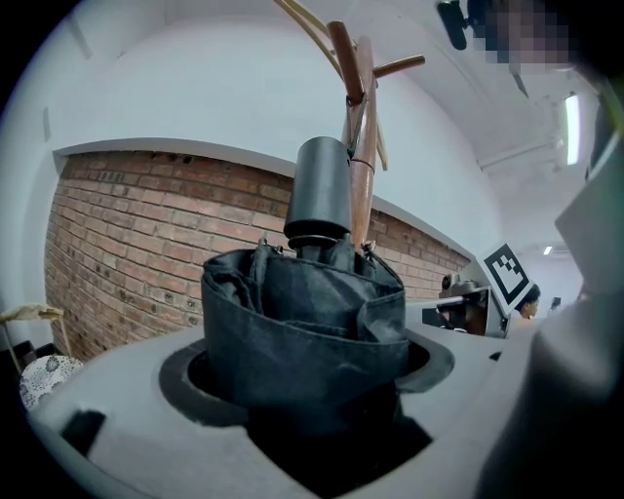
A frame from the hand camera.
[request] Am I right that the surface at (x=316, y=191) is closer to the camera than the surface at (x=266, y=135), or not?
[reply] Yes
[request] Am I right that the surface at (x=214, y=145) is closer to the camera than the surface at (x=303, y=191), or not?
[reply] No
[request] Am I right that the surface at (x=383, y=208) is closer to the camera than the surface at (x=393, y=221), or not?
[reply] Yes
